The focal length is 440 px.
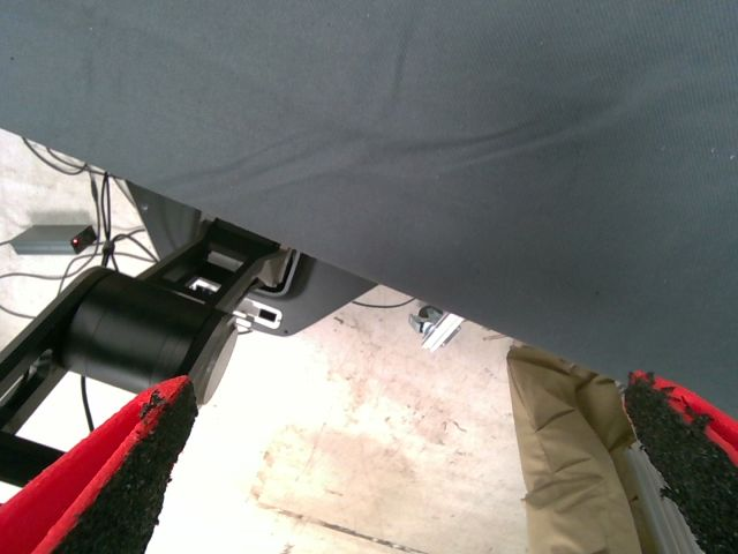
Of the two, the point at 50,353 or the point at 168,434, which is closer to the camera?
the point at 168,434

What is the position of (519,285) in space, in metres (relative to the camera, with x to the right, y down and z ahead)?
(0.070, 0.007, 0.215)

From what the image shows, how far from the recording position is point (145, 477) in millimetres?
75

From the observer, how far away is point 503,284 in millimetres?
215

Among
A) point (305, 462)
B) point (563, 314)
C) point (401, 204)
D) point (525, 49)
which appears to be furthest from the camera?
point (305, 462)

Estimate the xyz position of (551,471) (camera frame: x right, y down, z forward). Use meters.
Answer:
(0.370, 0.420, 0.924)

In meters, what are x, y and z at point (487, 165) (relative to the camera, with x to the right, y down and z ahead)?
(0.046, -0.044, 0.185)

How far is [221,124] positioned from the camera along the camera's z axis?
0.189 meters

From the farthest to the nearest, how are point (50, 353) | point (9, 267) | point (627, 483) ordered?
point (9, 267)
point (627, 483)
point (50, 353)

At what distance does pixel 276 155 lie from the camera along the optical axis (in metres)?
0.194

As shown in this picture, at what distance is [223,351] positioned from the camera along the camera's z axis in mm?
529

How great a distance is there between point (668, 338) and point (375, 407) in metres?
1.446

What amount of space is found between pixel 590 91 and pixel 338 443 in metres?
1.736

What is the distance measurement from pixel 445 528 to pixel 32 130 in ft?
7.062

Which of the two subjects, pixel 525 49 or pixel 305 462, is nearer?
pixel 525 49

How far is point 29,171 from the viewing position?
4.013 feet

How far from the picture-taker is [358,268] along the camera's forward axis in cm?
22.1

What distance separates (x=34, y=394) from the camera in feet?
1.484

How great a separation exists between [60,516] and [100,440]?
0.012m

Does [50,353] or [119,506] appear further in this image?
[50,353]

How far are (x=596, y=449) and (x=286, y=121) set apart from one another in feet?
3.286

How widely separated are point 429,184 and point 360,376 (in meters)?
1.378

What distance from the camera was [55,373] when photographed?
0.478 metres
